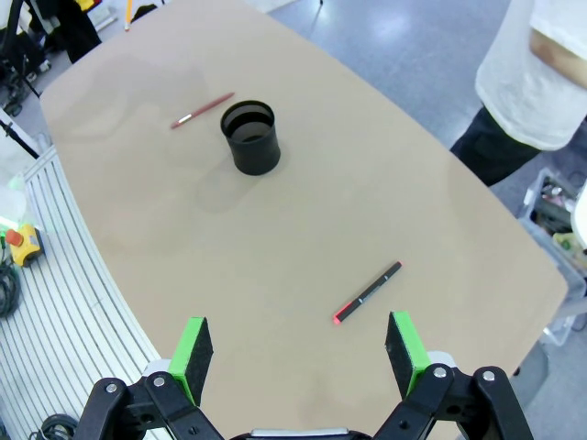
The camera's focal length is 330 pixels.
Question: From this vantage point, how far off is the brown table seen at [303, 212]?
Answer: 1.7 ft

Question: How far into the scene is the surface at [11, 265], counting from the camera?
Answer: 2.1 ft

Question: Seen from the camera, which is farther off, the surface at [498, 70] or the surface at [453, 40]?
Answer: The surface at [453, 40]

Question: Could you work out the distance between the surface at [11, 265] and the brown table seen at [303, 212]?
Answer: 2.6 ft

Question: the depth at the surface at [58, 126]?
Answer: 2.1 ft

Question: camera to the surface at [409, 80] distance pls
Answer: 6.0 ft

